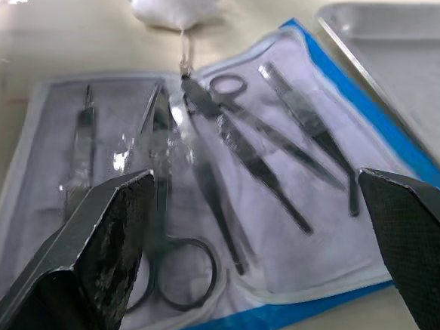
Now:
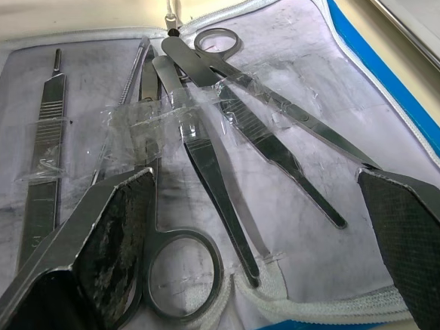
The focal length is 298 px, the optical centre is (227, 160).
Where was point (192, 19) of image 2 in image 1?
[202, 65]
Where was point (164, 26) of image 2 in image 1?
[178, 70]
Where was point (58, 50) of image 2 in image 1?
[89, 86]
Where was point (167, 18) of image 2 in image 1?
[181, 64]
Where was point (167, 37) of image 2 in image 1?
[182, 81]
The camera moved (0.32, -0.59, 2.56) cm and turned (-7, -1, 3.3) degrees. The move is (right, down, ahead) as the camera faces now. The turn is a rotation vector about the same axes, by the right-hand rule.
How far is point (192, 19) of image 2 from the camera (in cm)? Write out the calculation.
In image 1: (202, 65)
Lens distortion: small
Without the rotation = (202, 65) rotated by (7, 1, -3.3) degrees = (199, 25)
Parallax in x = 199 - 192 = 7 px, too small to triangulate
Depth ≈ 16.7 cm
